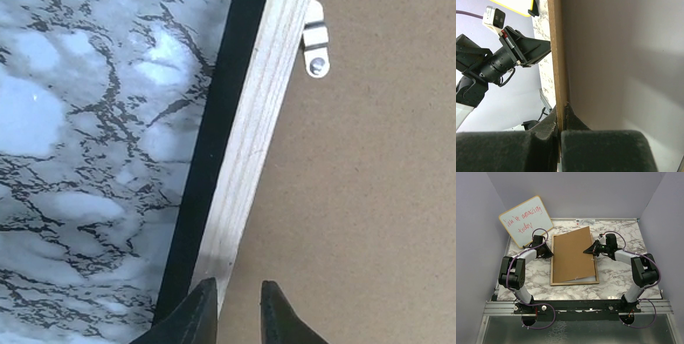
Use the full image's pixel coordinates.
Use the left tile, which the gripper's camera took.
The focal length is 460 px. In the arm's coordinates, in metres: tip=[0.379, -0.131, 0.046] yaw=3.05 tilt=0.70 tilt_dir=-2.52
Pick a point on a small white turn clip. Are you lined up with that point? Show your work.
Small white turn clip: pixel (315, 41)
Where the gripper would land, going straight down: (222, 274)
Gap right in the image ≈ 0.040 m
Gap up in the image ≈ 0.073 m
Image right, in the arm's axes = (cos(yaw), sin(yaw)) = (cos(3.05), sin(3.05)) = (-0.996, 0.091)
Image up, in the arm's axes = (-sin(yaw), cos(yaw)) = (-0.091, -0.996)
Move = gap right · image right + gap up · image up = 0.040 · (-0.996, 0.091) + 0.073 · (-0.091, -0.996) = (-0.046, -0.069) m
Goal = tip + move = (0.379, -0.131) + (-0.046, -0.069) = (0.333, -0.200) m
Distance to move = √((-0.046)² + (-0.069)²) = 0.083 m
Lined up (within 0.02 m)? 0.083 ≥ 0.02, so no
